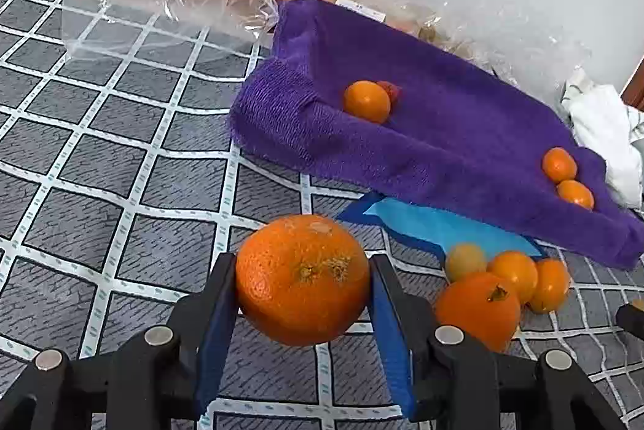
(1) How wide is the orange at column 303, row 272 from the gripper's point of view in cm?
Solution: About 4 cm
